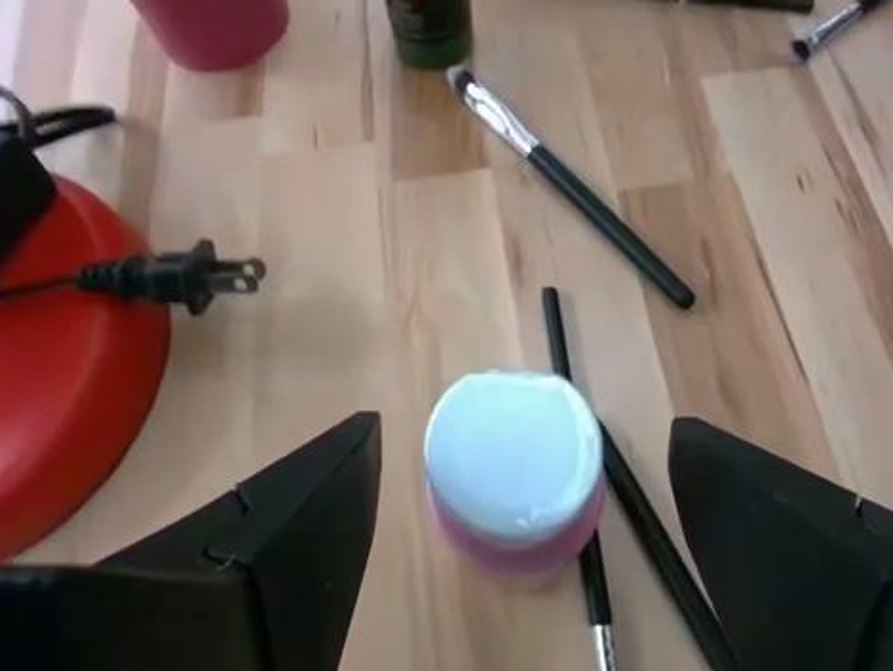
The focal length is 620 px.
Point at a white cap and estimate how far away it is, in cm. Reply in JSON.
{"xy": [513, 428], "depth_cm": 9.6}
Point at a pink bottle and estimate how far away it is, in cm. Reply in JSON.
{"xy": [217, 35], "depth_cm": 25.2}
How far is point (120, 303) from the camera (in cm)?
19.9
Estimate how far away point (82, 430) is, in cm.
18.5
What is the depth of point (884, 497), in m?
0.18
